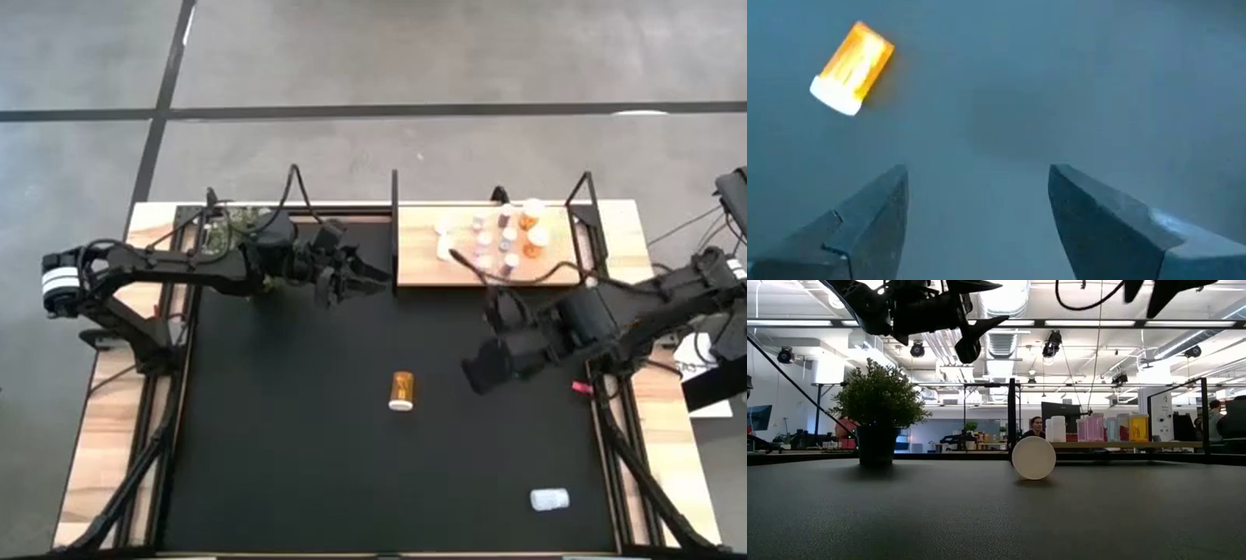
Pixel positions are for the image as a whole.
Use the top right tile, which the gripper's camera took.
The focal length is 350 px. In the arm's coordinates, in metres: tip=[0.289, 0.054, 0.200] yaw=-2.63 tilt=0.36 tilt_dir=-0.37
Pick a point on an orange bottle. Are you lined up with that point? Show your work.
Orange bottle: pixel (853, 67)
Spot straight below the gripper: (1021, 126)
Gap right in the image: about -0.142 m
Gap up in the image: about 0.050 m
Image right, in the arm's axes = (cos(yaw), sin(yaw)) = (cos(-2.63), sin(-2.63)) = (-0.872, -0.490)
Image up, in the arm's axes = (-sin(yaw), cos(yaw)) = (0.490, -0.872)
Move = gap right * image right + gap up * image up = -0.142 * (-0.872, -0.490) + 0.050 * (0.490, -0.872) = (0.148, 0.026) m
Goal = tip + move = (0.289, 0.054) + (0.148, 0.026) = (0.437, 0.080) m
Length of the move = sqrt(0.148^2 + 0.026^2) = 0.150 m
Lined up (within 0.02 m)? 0.150 >= 0.02, so no
